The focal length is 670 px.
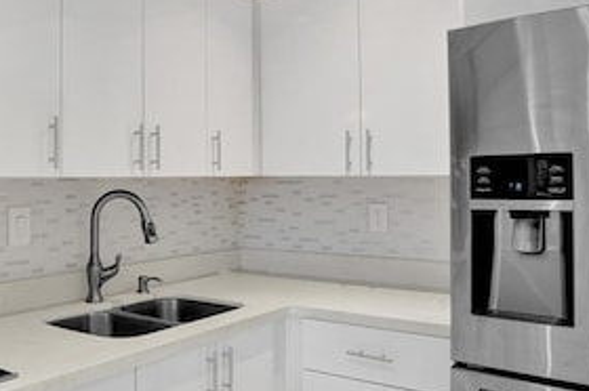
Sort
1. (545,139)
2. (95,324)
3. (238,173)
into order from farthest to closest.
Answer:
(238,173)
(95,324)
(545,139)

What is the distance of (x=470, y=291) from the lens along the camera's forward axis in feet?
6.35

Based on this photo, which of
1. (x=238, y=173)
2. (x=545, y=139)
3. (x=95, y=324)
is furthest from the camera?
(x=238, y=173)

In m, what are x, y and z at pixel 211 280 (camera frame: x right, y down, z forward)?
(-0.39, 0.39, 3.03)

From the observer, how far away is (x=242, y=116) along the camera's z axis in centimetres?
279

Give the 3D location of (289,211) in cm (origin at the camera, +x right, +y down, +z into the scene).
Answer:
(-4, 7, 322)

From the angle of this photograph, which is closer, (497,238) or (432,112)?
(497,238)

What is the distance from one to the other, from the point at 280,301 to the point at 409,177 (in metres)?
0.75

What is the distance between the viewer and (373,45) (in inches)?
103

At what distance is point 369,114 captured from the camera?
265 centimetres

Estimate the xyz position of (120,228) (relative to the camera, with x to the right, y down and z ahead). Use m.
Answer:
(-0.71, 0.13, 2.62)

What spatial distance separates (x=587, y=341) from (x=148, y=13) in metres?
1.61

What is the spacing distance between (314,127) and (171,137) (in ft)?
2.14

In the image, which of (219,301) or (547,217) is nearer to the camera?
(547,217)

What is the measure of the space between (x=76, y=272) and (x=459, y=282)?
1314 millimetres

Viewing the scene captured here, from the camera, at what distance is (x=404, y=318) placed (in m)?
2.32

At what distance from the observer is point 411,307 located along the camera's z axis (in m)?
2.51

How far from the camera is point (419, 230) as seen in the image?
292 centimetres

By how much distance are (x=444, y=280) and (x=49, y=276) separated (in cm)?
156

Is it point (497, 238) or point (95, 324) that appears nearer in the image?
point (497, 238)

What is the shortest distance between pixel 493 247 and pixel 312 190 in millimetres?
1338

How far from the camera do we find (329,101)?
2.72 m

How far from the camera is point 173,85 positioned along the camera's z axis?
2374 mm
